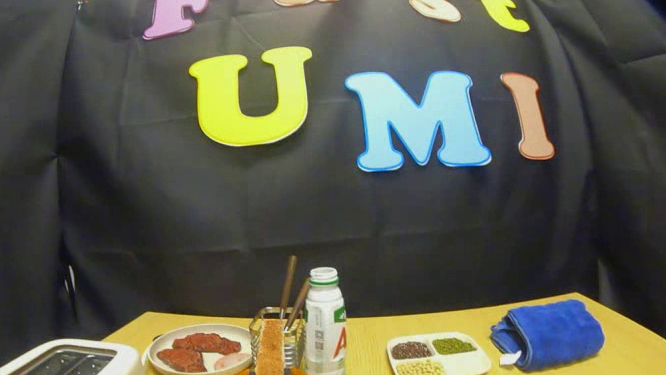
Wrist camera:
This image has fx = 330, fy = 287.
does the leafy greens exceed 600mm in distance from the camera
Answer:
I'd need a view that shows the leafy greens, and this one doesn't.
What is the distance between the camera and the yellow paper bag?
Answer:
No yellow paper bag in view, so I can't say.
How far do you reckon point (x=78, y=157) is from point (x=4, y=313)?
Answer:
about 565mm
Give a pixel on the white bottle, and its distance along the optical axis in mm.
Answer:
(x=324, y=328), 396mm
